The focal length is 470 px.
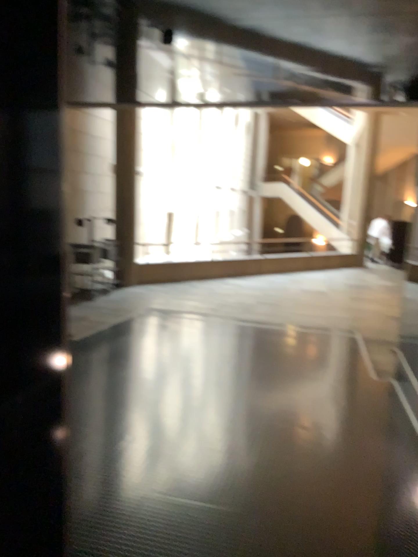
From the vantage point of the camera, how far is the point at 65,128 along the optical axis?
1104 mm

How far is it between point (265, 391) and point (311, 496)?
1658 millimetres

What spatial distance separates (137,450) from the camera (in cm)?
310

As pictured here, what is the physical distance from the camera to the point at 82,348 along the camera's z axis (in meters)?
1.23

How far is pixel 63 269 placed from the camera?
3.67 ft

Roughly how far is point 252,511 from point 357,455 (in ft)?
3.59

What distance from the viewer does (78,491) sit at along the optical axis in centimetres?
254

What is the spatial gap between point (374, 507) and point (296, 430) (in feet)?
3.23

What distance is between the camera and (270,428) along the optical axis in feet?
11.9

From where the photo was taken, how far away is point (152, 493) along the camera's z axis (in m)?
2.62

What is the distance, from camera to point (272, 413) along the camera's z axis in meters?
3.90

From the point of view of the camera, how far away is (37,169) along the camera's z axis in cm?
103

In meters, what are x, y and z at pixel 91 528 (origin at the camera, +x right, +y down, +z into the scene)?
(-0.57, 1.22, 2.28)

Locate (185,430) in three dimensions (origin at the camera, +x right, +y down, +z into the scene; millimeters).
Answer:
(-184, 1144, 3502)

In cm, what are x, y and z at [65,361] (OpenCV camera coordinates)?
(-36, 21, 117)
